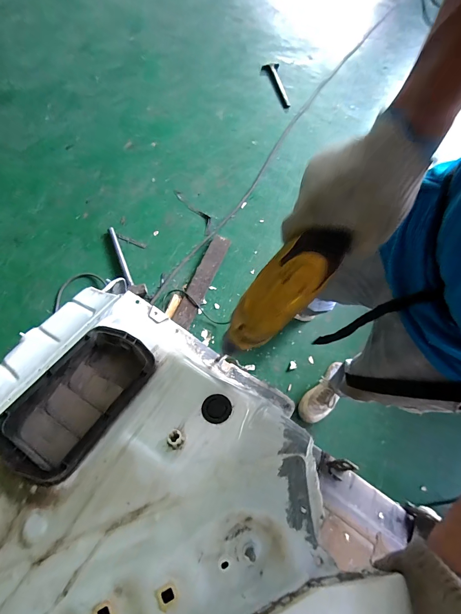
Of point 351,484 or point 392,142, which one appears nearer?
point 392,142

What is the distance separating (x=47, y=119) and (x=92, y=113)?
225 millimetres

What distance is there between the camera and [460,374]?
42.9 centimetres

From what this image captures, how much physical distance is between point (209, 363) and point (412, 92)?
38.6 centimetres

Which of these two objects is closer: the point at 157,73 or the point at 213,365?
the point at 213,365

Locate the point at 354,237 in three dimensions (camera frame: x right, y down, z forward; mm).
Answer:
(112, -62, 277)

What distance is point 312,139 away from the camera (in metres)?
1.601

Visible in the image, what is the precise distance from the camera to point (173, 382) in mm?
369

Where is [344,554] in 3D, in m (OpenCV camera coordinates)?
(0.215, 0.468, 0.582)

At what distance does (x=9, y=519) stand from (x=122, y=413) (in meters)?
0.138

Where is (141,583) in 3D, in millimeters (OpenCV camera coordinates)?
(-74, 229, 255)

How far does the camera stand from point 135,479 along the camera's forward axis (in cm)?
30.6

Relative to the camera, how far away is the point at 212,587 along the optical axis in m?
0.258

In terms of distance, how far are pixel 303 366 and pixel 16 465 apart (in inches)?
40.64

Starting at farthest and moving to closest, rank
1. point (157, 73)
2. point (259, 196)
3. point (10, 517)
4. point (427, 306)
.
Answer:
point (157, 73) > point (259, 196) > point (427, 306) > point (10, 517)

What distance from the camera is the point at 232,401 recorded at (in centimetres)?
35.0

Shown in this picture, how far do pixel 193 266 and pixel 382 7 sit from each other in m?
2.072

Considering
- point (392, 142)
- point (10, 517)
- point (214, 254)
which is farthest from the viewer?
point (214, 254)

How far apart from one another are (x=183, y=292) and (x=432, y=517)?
3.231 ft

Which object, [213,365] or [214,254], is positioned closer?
[213,365]

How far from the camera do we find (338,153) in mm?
1570

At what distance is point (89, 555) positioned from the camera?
0.901 feet

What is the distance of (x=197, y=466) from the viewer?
0.303 meters
